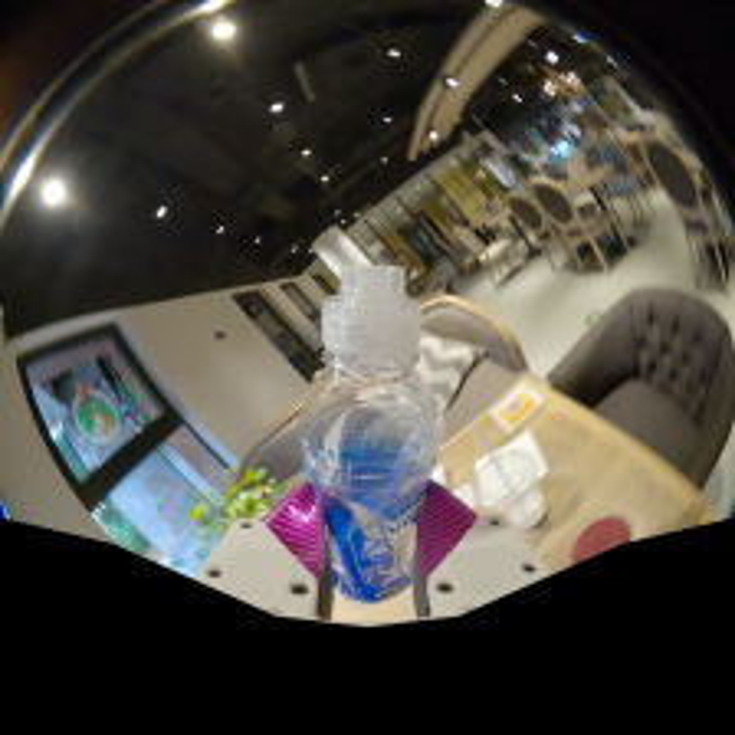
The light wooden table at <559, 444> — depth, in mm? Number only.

393

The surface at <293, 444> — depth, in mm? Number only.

1667

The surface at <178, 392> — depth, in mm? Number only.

1813

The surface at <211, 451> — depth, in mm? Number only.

1879

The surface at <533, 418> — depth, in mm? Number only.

493

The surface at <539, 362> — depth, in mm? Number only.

1755

